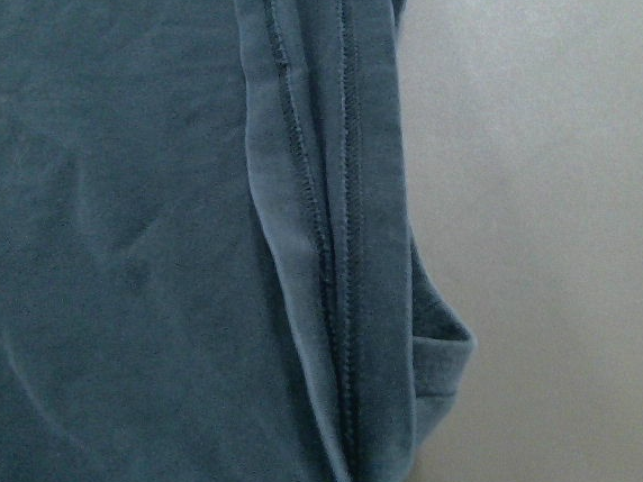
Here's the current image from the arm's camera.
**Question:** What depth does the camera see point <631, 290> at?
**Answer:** 199 mm.

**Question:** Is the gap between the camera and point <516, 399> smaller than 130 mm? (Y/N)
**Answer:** N.

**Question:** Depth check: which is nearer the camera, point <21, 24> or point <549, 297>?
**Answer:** Point <549, 297>.

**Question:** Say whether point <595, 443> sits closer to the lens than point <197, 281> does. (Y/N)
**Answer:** Y.

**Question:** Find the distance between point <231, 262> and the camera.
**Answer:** 230 mm.

